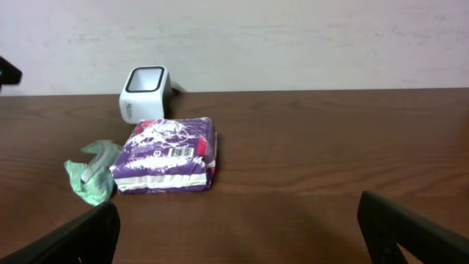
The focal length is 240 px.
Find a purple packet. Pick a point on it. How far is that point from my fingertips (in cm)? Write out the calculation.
Where the fingertips would meet: pixel (231, 218), depth ≈ 9.5 cm
Purple packet: pixel (165, 161), depth ≈ 30.2 cm
Forward = object depth - fingertip depth = 30.2 - 9.5 = 20.7 cm
Right of the fingertips ≈ -8.5 cm
Down from the fingertips ≈ 0.4 cm
Distance = √(forward² + right² + down²) = √(20.7² + (-8.5)² + 0.4²) = 22.4 cm
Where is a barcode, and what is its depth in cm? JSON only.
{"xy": [178, 151], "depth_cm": 31.2}
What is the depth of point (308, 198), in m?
0.31
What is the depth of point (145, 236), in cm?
27.4
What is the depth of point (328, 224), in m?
0.28
